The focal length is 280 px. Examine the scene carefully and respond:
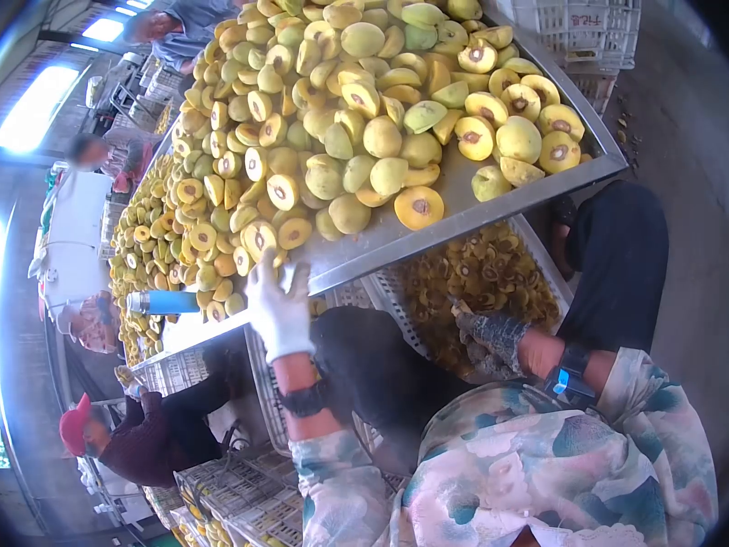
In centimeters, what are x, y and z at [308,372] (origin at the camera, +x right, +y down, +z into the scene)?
(-7.0, 12.3, 32.7)

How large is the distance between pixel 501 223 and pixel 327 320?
42.1 centimetres

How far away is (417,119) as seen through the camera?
0.329 meters

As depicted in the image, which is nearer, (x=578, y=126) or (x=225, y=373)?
(x=578, y=126)

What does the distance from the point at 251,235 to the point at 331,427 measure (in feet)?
1.132

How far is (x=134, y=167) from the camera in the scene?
1150mm

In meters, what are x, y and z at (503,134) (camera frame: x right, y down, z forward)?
(0.177, -0.179, 0.292)

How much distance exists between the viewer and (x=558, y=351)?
26.9cm

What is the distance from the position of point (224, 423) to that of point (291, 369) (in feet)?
4.404

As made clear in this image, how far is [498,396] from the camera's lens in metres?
0.314

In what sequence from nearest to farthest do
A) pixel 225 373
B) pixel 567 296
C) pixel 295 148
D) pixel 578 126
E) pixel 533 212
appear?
1. pixel 578 126
2. pixel 567 296
3. pixel 295 148
4. pixel 533 212
5. pixel 225 373

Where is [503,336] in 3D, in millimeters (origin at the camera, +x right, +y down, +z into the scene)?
(170, 76, 308)

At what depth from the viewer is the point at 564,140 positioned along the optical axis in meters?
0.267

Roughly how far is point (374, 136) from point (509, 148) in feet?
0.599

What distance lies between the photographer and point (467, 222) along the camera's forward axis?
0.329 meters

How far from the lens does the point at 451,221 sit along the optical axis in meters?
0.339

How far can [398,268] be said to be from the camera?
2.329 feet

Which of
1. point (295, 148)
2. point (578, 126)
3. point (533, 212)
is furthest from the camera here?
point (533, 212)

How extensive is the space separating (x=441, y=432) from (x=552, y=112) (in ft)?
1.539

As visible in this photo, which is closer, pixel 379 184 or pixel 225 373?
pixel 379 184

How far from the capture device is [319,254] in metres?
0.508

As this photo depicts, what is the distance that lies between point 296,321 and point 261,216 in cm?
29.2

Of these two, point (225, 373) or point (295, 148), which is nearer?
point (295, 148)
